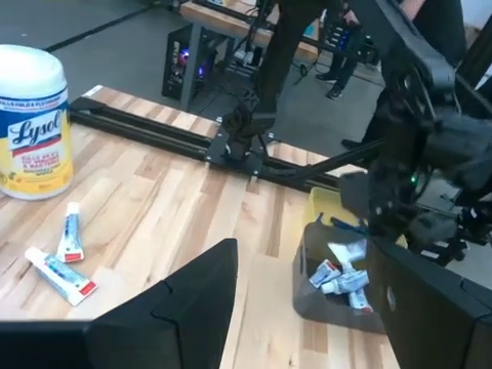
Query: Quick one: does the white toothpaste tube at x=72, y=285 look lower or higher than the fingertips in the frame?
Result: lower
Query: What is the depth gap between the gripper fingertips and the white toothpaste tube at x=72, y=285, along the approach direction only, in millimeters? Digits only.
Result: 271
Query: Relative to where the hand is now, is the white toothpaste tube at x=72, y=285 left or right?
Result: left
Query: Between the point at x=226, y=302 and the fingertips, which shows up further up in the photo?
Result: the fingertips
